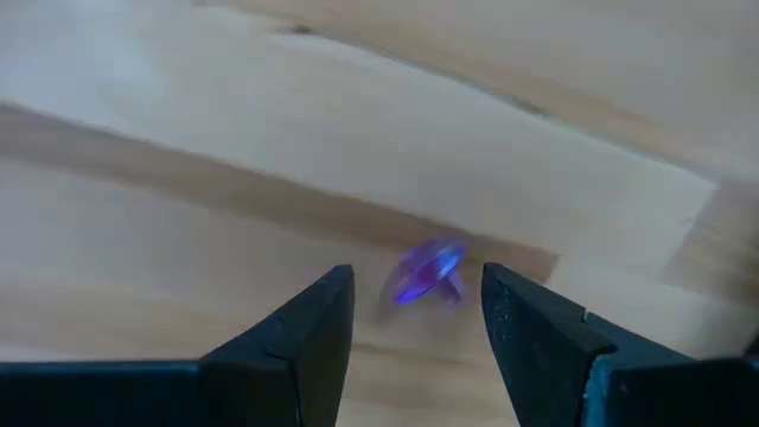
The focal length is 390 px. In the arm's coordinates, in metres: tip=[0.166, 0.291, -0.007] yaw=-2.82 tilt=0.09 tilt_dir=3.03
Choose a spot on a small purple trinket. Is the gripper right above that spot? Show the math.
Small purple trinket: at (425, 272)
Spot straight below the gripper: (419, 268)
Offset right in the picture ≈ 0.002 m
Offset up in the picture ≈ -0.002 m
Picture right, in the arm's axes = (cos(yaw), sin(yaw)) = (cos(-2.82), sin(-2.82)) = (-0.949, -0.316)
Picture up, in the arm's axes = (-sin(yaw), cos(yaw)) = (0.316, -0.949)
Move = offset right · picture right + offset up · picture up = 0.002 · (-0.949, -0.316) + (-0.002) · (0.316, -0.949) = (-0.003, 0.001) m
New position = tip + move = (0.166, 0.291) + (-0.003, 0.001) = (0.163, 0.292) m
Length of the move = √((-0.003)² + 0.001²) = 0.003 m
Lined up (within 0.02 m)? 0.003 < 0.02, so yes
